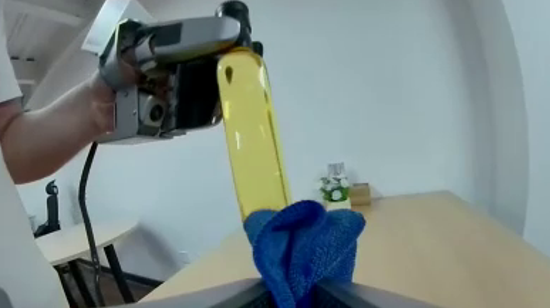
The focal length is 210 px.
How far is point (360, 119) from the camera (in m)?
1.01
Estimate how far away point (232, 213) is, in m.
1.28
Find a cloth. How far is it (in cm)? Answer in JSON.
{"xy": [296, 268], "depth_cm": 9.8}
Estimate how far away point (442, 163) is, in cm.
94.0
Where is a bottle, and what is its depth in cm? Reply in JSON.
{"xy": [250, 134], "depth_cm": 15.2}
